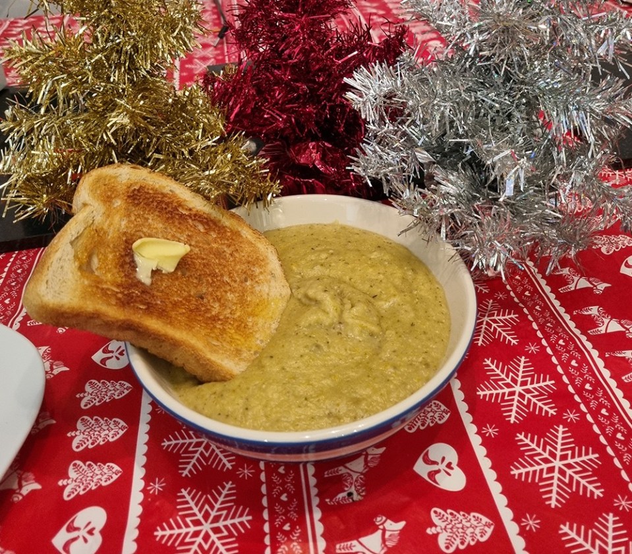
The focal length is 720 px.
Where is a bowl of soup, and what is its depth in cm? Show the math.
Location: (335, 336)
Endpoints: (211, 439), (449, 244)
Size in pixels = √((449 − 211)² + (439 − 244)²) = 308 px
Actual size ≈ 14.2 cm
Depth = focal length × actual size ÷ size in pixels = 720 × 14.2 ÷ 308 = 33.2 cm
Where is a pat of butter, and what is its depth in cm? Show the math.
Location: (157, 256)
Endpoints: (136, 263), (188, 246)
Size in pixels = √((188 − 136)² + (263 − 246)²) = 55 px
Actual size ≈ 2.6 cm
Depth = focal length × actual size ÷ size in pixels = 720 × 2.6 ÷ 55 = 34.0 cm
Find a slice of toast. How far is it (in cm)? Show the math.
Location: (173, 302)
Endpoints: (57, 235), (280, 316)
Size in pixels = √((280 − 57)² + (316 − 235)²) = 237 px
Actual size ≈ 11.3 cm
Depth = focal length × actual size ÷ size in pixels = 720 × 11.3 ÷ 237 = 34.3 cm
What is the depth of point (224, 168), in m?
0.377
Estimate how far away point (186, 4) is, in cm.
36.6
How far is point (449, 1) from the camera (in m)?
0.361
